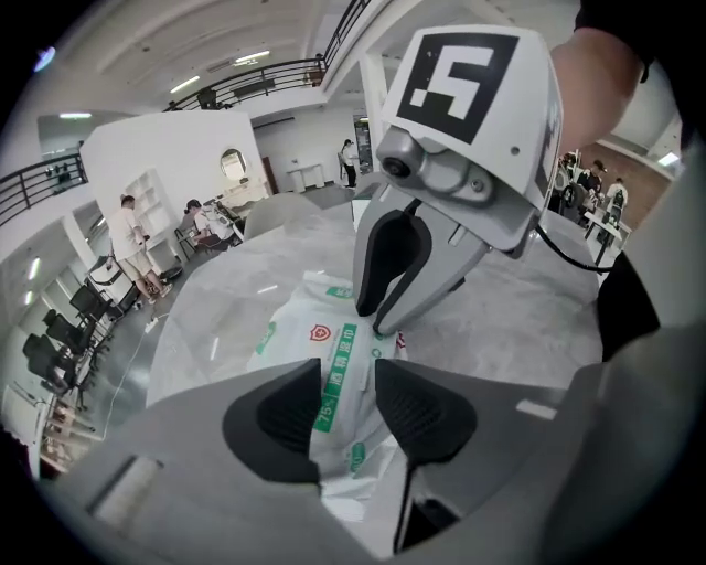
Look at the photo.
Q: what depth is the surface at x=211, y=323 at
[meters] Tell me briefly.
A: In this image, the depth of the surface at x=211, y=323 is roughly 0.21 meters.
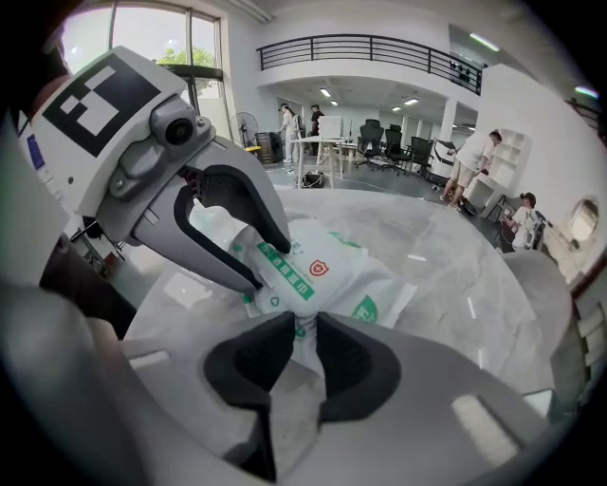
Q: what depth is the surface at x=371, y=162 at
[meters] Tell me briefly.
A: In this image, the depth of the surface at x=371, y=162 is roughly 3.44 meters.
